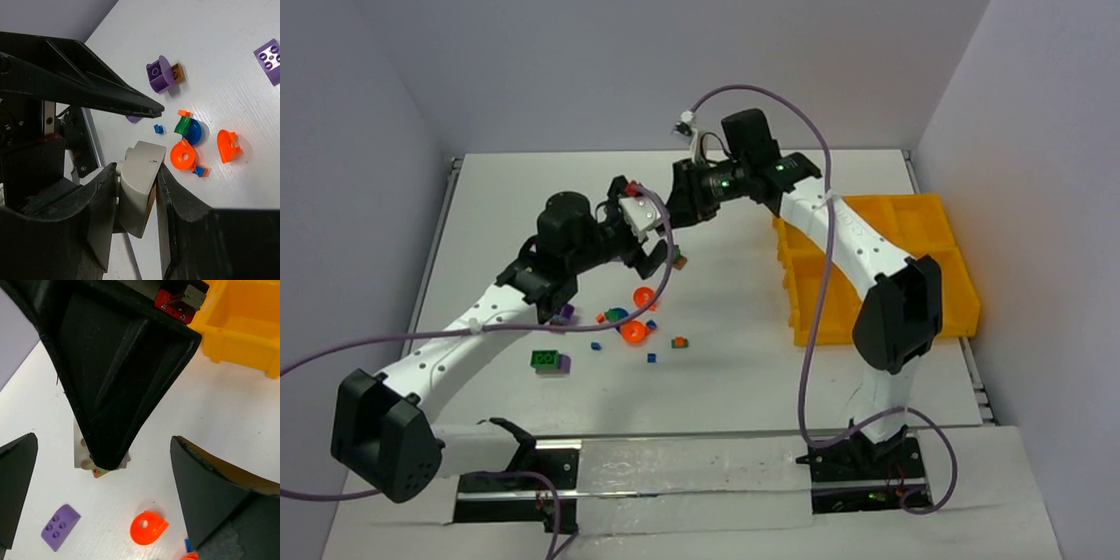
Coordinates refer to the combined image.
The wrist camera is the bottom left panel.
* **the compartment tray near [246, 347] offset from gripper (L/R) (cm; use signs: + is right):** 20
